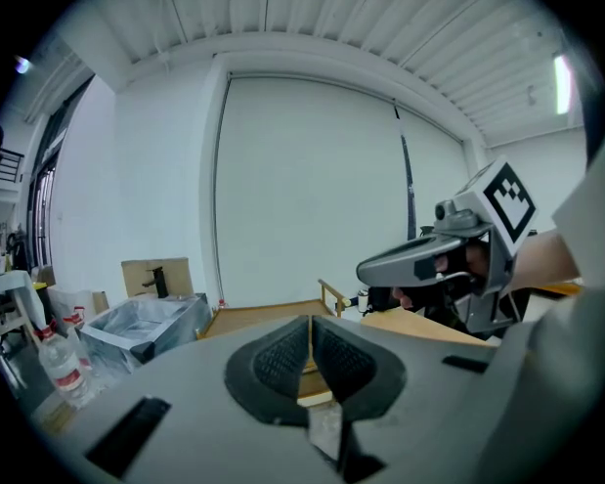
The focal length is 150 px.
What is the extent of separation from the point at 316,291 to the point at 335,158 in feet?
3.537

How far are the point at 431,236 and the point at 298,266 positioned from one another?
3.153 feet

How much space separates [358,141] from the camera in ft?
3.669

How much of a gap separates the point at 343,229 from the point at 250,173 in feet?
2.656

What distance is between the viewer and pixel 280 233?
1.023 meters

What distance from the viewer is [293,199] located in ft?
3.380

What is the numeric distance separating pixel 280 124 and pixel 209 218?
891 mm

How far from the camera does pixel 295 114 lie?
993mm

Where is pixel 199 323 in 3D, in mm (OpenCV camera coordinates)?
(-520, 411, 607)

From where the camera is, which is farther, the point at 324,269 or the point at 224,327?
the point at 324,269

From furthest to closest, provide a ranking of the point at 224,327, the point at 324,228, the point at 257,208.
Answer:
1. the point at 324,228
2. the point at 257,208
3. the point at 224,327

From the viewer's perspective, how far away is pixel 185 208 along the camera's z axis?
716 mm

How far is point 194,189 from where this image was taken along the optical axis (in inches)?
28.38

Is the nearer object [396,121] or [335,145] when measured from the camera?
[335,145]

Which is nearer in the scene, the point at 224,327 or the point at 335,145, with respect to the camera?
the point at 224,327

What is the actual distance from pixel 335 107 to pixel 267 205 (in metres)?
1.145

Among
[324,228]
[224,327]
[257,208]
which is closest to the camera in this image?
[224,327]

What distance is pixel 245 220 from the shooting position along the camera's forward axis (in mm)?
964

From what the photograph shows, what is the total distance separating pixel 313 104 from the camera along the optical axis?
101.6 cm

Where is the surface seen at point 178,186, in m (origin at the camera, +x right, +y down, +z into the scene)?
(-0.739, -0.329, 0.696)

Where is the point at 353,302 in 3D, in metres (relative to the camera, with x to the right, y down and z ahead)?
(0.446, 0.537, 1.206)

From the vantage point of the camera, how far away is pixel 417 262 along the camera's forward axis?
10.5 cm

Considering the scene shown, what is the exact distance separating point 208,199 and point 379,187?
137.4 centimetres
